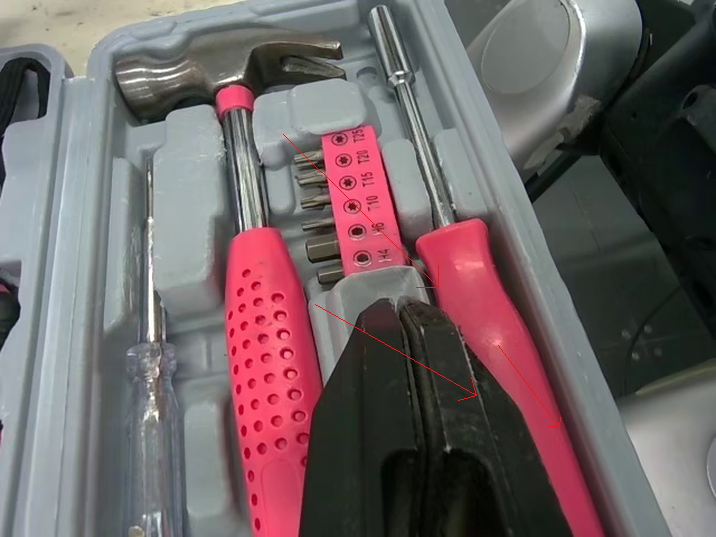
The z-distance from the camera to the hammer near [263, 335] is 10.5 cm.
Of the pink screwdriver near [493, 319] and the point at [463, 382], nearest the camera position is the point at [463, 382].
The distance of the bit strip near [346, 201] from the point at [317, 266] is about 1.9 cm.
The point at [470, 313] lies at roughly 10.1 cm from the camera.
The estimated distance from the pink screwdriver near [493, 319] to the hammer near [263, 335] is 5.4 cm.
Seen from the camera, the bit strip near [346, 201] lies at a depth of 11.9 cm.
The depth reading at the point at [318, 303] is 10.9 cm.
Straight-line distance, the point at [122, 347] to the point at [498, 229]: 9.9 cm.
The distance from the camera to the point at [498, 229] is 11.2 cm.
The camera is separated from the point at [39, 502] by 9.0 cm.
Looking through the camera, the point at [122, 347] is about 10.9 cm away.
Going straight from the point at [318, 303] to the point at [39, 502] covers 7.1 cm.
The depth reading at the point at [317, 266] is 12.1 cm.
